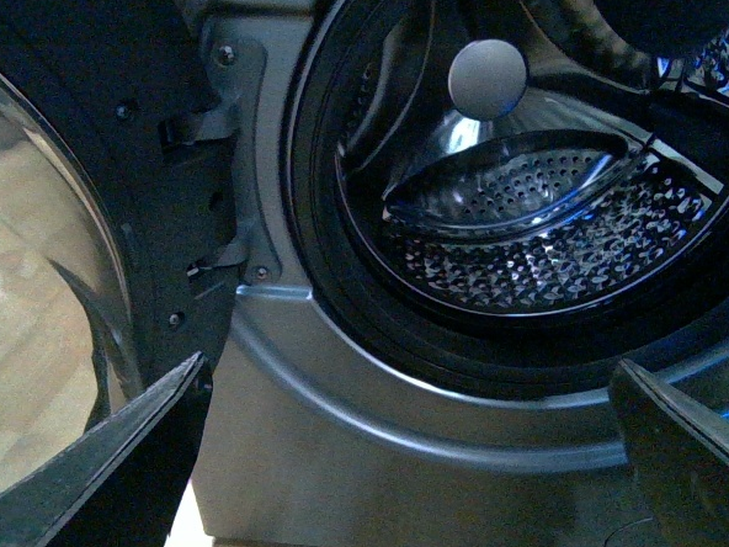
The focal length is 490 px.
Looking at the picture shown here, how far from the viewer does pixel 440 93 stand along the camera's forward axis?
0.720m

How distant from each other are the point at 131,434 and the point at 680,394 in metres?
0.092

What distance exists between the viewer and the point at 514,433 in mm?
425

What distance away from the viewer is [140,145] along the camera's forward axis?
226 mm

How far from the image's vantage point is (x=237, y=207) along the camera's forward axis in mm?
316

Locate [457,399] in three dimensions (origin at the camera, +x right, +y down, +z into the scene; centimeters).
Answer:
(7.8, 10.5, 40.9)

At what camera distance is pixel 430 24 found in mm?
654

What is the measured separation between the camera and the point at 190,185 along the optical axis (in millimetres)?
261

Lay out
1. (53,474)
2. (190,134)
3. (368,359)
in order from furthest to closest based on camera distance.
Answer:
(368,359) > (190,134) > (53,474)

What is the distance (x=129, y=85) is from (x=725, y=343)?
43.9 centimetres

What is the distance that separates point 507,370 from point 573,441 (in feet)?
0.302

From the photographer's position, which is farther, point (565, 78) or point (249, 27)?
point (565, 78)

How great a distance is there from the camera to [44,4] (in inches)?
6.88

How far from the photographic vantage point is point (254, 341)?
0.376m

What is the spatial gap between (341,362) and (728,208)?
332 millimetres

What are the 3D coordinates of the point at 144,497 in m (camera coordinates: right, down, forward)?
(-0.034, 0.035, 0.075)

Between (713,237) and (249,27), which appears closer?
(249,27)

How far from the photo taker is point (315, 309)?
0.367 meters

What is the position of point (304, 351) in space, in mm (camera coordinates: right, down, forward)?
(-47, 62, 388)

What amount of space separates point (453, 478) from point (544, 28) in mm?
585

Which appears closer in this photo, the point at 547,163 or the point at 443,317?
the point at 443,317

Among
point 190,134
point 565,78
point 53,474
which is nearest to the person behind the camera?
point 53,474

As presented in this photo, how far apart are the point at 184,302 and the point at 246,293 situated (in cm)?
7.9
